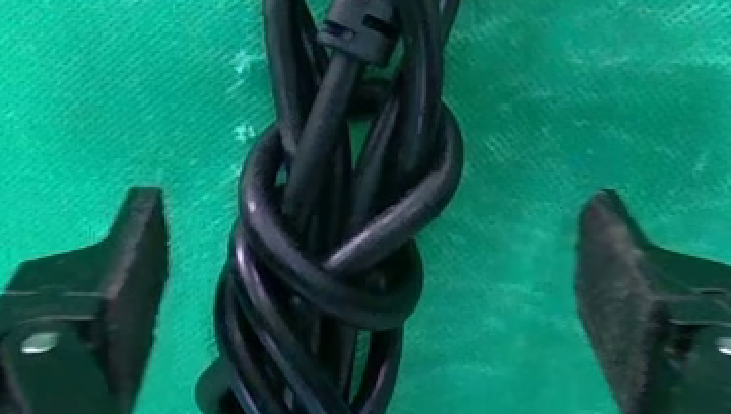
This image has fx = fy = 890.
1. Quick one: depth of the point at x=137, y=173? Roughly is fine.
19cm
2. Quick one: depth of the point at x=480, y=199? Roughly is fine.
19cm
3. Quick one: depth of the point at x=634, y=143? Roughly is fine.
18cm
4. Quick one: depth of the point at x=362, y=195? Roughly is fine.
15cm
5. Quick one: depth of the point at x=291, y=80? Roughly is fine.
15cm
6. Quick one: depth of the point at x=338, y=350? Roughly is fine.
16cm
